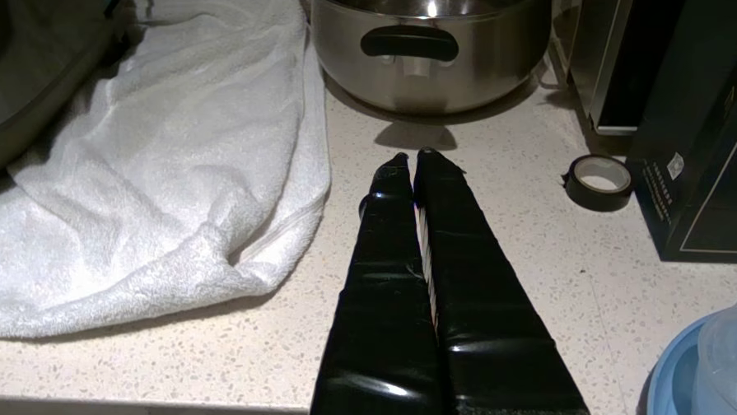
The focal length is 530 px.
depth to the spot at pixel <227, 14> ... 65.4 cm
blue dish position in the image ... <679, 398>
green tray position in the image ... not in this picture
